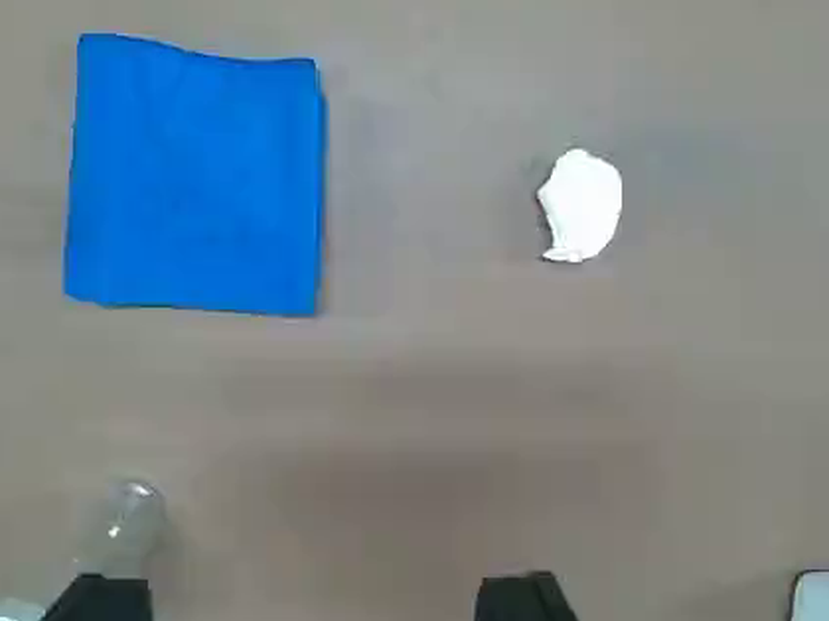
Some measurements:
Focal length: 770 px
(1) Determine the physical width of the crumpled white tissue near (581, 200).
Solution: 5.7 cm
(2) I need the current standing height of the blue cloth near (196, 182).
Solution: 2.0 cm
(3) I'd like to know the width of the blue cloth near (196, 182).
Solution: 17.9 cm
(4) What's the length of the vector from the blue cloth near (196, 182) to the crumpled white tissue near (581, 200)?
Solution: 27.6 cm
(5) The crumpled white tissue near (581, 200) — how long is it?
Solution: 8.0 cm
